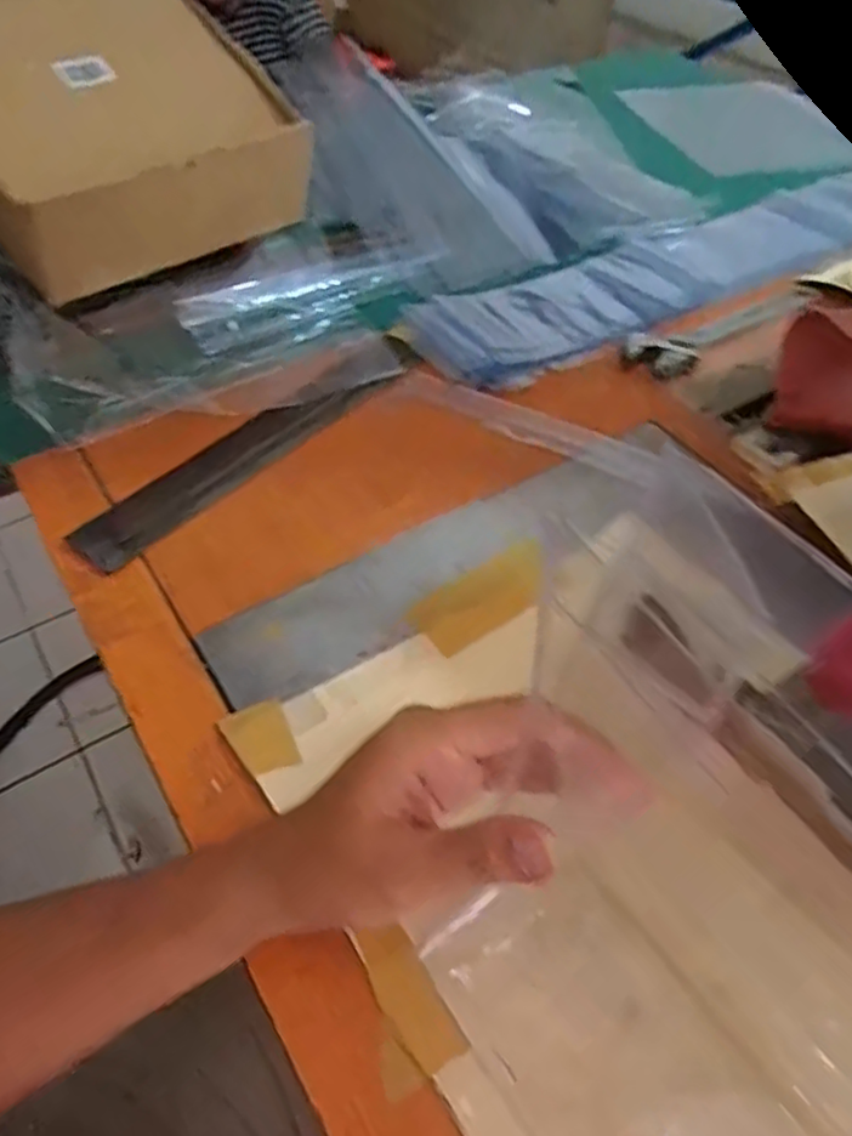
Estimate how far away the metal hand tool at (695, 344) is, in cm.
66.8
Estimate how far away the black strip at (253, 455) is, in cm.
56.1
